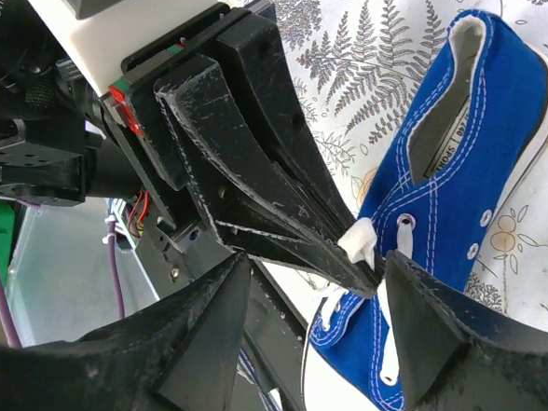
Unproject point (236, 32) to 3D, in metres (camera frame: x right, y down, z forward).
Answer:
(-0.013, -0.062, 0.146)

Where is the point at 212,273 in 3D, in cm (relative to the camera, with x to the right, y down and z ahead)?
(-1.8, 2.0, 12.2)

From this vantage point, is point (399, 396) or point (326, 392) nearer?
point (399, 396)

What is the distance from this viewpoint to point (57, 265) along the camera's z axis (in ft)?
2.175

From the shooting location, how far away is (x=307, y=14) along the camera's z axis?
0.321 m

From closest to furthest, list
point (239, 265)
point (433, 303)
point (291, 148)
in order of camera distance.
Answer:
point (433, 303), point (239, 265), point (291, 148)

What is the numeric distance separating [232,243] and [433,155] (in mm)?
107

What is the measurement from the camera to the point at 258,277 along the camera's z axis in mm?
342

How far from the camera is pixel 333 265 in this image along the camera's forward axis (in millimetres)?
178

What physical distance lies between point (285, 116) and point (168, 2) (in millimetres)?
57

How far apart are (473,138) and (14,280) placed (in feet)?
2.887

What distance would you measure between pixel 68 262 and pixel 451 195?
1.976ft

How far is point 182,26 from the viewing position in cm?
14.9

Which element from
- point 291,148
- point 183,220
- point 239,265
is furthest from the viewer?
point 183,220

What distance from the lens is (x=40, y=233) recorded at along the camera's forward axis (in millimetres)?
724

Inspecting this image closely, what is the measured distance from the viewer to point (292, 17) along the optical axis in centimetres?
33.3

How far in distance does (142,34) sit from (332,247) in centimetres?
10.6

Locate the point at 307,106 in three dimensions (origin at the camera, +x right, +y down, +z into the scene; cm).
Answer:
(2.7, -7.7, 31.6)

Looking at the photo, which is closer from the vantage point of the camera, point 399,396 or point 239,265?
point 239,265

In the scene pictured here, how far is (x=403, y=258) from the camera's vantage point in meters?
0.127

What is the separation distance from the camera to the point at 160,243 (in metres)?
0.440

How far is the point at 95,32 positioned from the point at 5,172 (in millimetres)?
269
